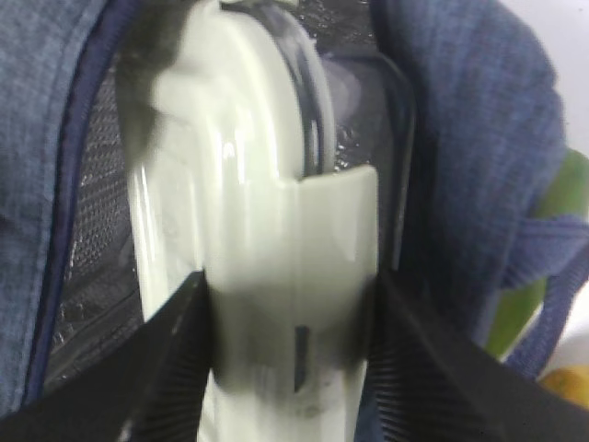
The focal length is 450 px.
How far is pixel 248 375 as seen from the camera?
0.10m

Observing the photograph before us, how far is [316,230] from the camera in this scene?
8.7 cm

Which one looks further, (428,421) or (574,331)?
(574,331)

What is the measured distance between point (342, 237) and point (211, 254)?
0.098 feet

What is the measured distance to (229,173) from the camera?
0.09 metres

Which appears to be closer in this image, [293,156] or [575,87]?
[293,156]

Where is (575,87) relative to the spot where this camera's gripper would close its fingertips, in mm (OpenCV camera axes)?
(133, -81, 93)

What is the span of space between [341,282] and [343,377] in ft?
0.08

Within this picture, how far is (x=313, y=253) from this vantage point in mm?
88

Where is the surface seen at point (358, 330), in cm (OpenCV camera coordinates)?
(1.4, 2.8, 10.2)

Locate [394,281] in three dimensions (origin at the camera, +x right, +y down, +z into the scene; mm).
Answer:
(23, 18, 105)

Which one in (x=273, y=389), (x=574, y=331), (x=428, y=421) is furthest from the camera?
(x=574, y=331)

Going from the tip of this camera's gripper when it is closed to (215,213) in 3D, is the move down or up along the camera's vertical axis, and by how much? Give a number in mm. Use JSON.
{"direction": "up", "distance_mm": 24}

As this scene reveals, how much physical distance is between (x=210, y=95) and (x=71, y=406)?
5.8 cm

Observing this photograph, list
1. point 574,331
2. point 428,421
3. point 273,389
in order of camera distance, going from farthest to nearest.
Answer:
1. point 574,331
2. point 273,389
3. point 428,421

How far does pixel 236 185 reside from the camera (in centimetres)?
8.9

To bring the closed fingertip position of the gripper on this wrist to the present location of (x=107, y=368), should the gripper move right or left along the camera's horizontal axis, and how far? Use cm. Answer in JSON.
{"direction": "left", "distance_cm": 2.9}

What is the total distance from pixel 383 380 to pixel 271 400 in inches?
0.99

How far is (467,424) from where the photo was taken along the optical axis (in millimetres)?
60

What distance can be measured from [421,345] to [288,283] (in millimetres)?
27

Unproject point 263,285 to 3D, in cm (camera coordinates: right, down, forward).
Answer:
(-0.7, 1.7, 9.2)

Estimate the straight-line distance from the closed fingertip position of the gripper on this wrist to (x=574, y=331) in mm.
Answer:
159

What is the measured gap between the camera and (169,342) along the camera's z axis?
0.08 m

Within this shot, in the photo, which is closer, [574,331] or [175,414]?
[175,414]

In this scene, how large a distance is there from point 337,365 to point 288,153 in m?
0.05

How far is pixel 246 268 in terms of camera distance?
0.302 ft

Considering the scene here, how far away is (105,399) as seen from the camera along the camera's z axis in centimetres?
6.4
